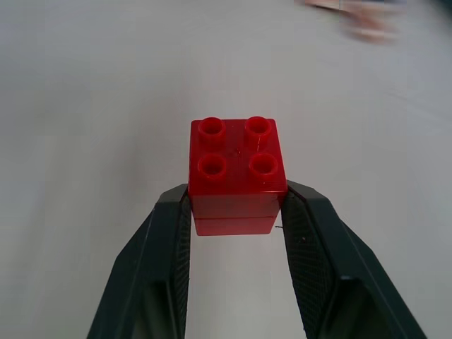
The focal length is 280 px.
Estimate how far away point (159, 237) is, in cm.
6.6
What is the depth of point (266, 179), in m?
0.086
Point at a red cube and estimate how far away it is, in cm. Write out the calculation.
Location: (236, 176)
Endpoints: (188, 176), (284, 175)
Size in pixels = √((284 - 188)² + (176 - 175)²) = 96 px
True size ≈ 3.0 cm
Depth = focal length × true size / size in pixels = 280 × 3.0 / 96 = 8.8 cm
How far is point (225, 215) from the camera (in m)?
0.098
